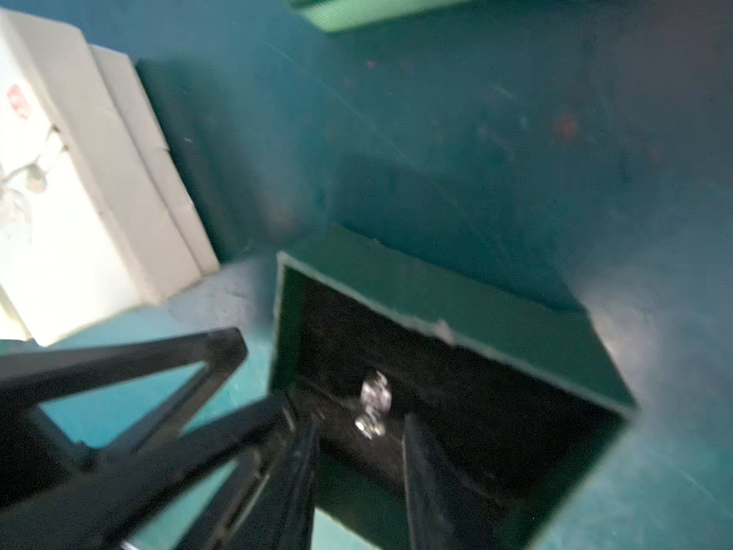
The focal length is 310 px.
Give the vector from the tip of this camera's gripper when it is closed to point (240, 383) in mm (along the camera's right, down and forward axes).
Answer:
(-58, 1, 52)

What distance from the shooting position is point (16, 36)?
80 mm

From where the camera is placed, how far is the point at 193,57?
10.5cm

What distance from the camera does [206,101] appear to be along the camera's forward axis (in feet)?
0.356

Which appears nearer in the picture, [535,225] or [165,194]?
[535,225]

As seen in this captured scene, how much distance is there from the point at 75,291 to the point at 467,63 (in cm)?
14.7

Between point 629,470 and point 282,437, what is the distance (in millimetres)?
105

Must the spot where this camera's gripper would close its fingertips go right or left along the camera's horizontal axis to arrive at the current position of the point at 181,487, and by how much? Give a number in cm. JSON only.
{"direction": "left", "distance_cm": 3.7}

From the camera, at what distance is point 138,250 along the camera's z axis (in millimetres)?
99

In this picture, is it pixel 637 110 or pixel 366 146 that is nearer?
pixel 637 110

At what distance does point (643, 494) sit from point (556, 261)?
0.242 feet

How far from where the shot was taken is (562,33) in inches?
2.84

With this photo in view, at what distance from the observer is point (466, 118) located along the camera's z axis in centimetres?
8.4

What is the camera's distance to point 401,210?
0.319 feet

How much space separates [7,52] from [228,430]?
0.116 m

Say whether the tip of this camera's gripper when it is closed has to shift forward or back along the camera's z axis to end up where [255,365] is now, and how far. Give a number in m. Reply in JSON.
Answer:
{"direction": "forward", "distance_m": 0.045}

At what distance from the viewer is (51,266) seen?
10.9cm

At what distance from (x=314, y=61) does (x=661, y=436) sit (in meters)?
0.144

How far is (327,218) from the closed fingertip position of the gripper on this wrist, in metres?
0.068

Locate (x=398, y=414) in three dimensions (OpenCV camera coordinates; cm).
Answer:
(1.1, 4.4, 10.6)

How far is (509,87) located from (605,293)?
57 mm

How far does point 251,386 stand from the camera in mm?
146

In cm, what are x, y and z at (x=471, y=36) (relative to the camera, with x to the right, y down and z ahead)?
(2.6, -5.6, 7.8)

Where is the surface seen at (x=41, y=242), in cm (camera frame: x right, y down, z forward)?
(-11.8, -1.1, 10.6)

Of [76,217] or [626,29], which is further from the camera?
[76,217]
